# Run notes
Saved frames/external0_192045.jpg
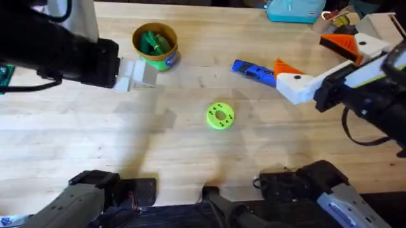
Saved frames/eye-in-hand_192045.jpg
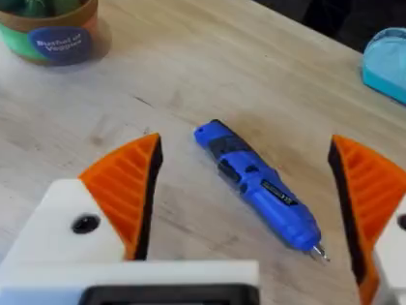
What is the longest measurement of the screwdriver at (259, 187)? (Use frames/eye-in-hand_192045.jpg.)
23.4 cm.
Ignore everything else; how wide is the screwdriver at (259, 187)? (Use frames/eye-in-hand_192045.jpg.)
5.0 cm.
